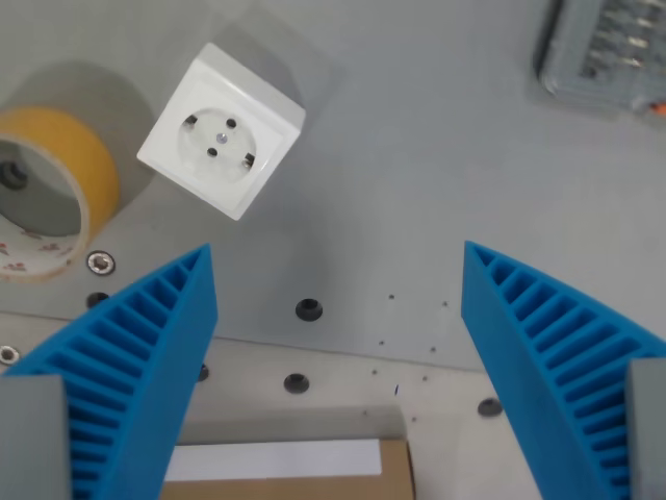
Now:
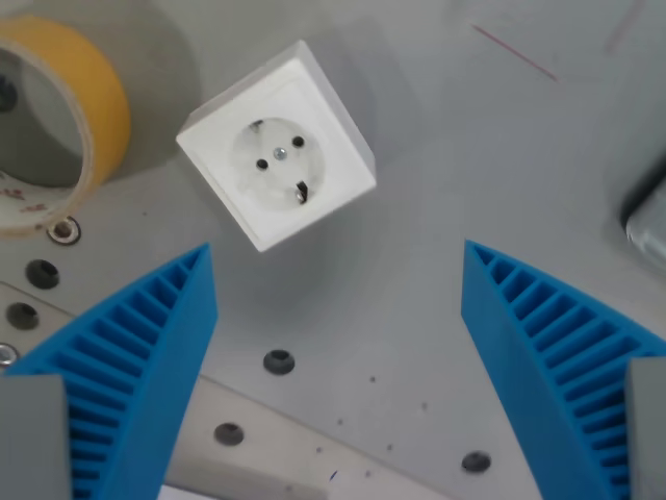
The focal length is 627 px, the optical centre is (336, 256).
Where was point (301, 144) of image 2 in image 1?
[234, 124]
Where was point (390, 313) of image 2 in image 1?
[379, 234]
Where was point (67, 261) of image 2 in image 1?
[113, 287]
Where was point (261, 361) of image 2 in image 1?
[294, 314]
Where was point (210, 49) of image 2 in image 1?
[145, 79]
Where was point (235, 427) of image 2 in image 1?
[300, 376]
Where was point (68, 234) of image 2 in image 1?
[106, 266]
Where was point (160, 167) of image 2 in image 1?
[149, 186]
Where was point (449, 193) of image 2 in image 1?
[380, 115]
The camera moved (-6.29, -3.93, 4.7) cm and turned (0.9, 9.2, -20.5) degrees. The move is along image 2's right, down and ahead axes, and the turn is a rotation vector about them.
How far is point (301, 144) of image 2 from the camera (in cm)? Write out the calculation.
Match in image 1: (234, 124)
Lens distortion: small
Without the rotation = (234, 124) rotated by (-0.9, -9.2, 20.5) degrees = (183, 84)
Disparity in x = 183 − 301 = -118 px
Pixels from centre = 183 − 336 = -153 px
Depth = (focal length × move right − pixels from centre × move ahead) ÷ disparity = (627 × (-6.29) − (-153) × 4.7) ÷ (-118) = (-3943.83 − (-719.1)) ÷ (-118) = -3224.73 ÷ (-118) = 27.3 cm
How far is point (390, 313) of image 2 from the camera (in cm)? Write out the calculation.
Match in image 1: (379, 234)
Lens distortion: small
Without the rotation = (379, 234) rotated by (-0.9, -9.2, 20.5) degrees = (283, 242)
Disparity in x = 283 − 390 = -107 px
Pixels from centre = 283 − 336 = -53 px
Depth = (focal length × move right − pixels from centre × move ahead) ÷ disparity = (627 × (-6.29) − (-53) × 4.7) ÷ (-107) = (-3943.83 − (-249.1)) ÷ (-107) = -3694.73 ÷ (-107) = 34.5 cm
